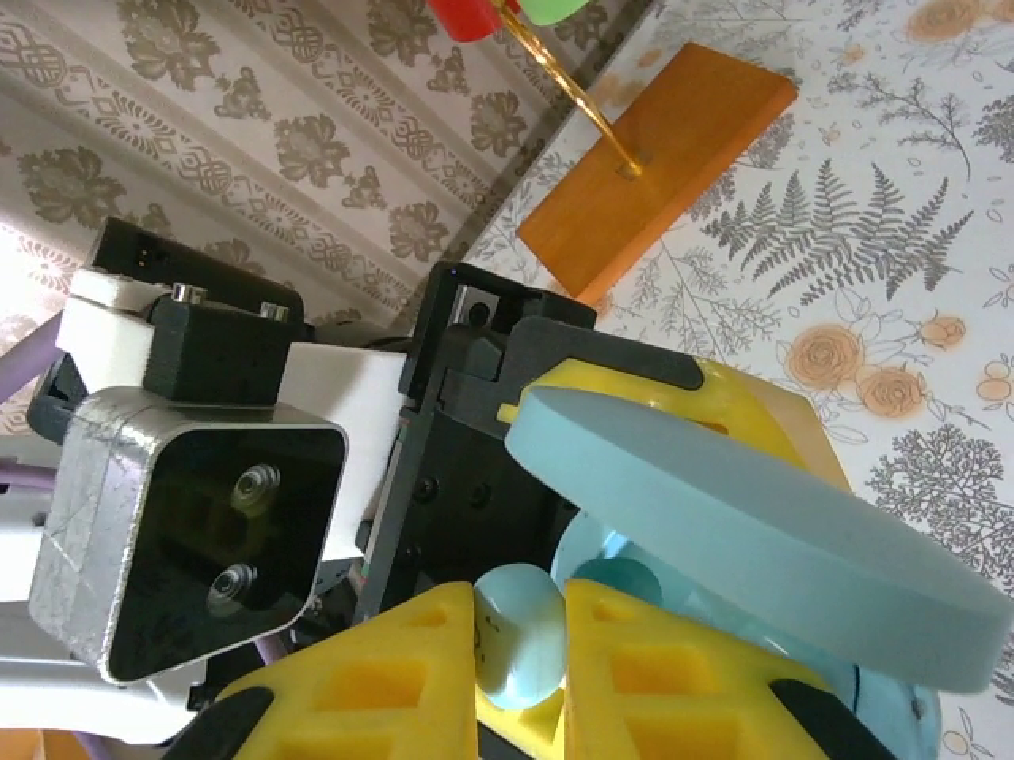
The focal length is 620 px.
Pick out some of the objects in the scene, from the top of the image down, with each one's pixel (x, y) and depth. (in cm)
1. wooden stand: [705, 106]; 46.5 cm
2. light blue pot: [905, 718]; 7.1 cm

